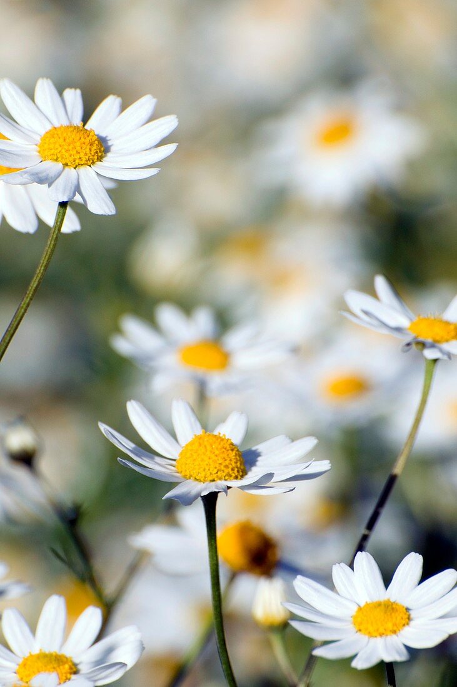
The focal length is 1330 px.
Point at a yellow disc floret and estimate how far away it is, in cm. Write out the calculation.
Location: (211, 459)
Edge pixels: (178, 457), (244, 461)
Size in pixels = √((244 − 178)² + (461 − 457)²) = 66 px
Real size ≈ 1.0 cm
Depth = focal length × real size / size in pixels = 1330 × 1.0 / 66 = 20.2 cm
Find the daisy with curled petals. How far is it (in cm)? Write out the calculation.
Location: (213, 454)
Edge pixels: (105, 436), (328, 469)
Size in pixels = √((328 − 105)² + (469 − 436)²) = 225 px
Real size ≈ 3.5 cm
Depth = focal length × real size / size in pixels = 1330 × 3.5 / 225 = 20.7 cm
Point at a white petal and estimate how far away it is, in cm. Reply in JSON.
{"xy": [323, 631], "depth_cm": 19.4}
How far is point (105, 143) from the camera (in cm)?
22.0
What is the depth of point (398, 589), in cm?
20.3
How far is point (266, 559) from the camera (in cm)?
26.2
